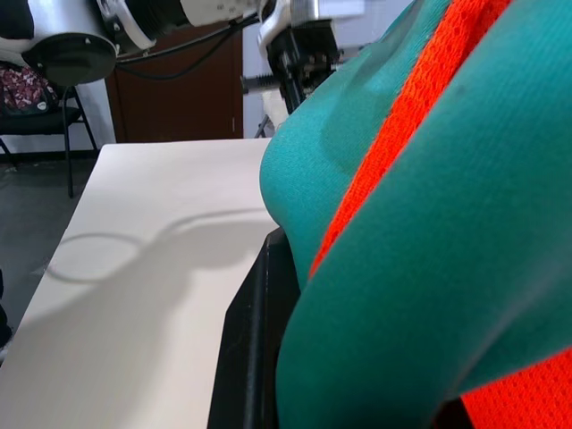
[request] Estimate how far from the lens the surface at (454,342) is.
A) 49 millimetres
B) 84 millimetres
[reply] A) 49 millimetres
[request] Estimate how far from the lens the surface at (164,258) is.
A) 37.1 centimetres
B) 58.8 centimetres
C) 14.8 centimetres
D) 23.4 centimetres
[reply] A) 37.1 centimetres
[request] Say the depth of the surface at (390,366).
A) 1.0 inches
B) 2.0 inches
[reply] B) 2.0 inches
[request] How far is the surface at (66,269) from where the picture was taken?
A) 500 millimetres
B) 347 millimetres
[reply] B) 347 millimetres
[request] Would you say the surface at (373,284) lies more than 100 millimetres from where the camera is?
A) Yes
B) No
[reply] B) No
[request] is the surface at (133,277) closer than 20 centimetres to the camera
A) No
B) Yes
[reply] A) No
